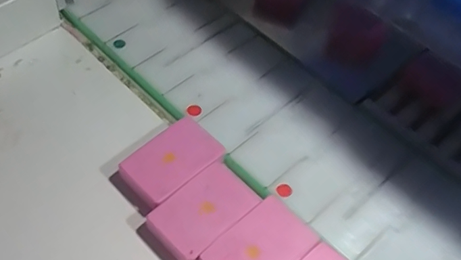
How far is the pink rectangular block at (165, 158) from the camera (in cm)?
32.7
